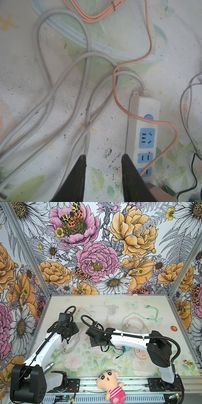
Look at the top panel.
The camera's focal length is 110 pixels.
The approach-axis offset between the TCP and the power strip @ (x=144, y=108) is 112 mm.
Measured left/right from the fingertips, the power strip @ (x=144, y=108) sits 75 mm to the right.
